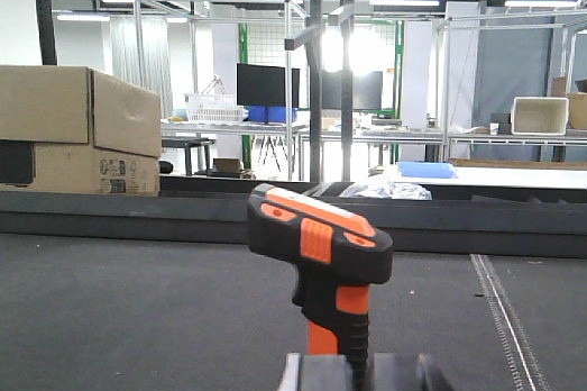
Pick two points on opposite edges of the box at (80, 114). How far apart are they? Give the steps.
Real span: about 21.3 cm
Opposite edges: (80, 67), (80, 192)
Span in the image = 192 - 67 = 125 px
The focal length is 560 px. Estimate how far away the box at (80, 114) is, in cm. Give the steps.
Depth = focal length * real span / span in the image = 560 * 21.3 / 125 = 95.4 cm
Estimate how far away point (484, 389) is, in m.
0.486
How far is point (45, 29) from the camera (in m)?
2.049
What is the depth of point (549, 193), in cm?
186.6
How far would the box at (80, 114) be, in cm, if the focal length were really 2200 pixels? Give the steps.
Depth = focal length * real span / span in the image = 2200 * 21.3 / 125 = 374.9 cm
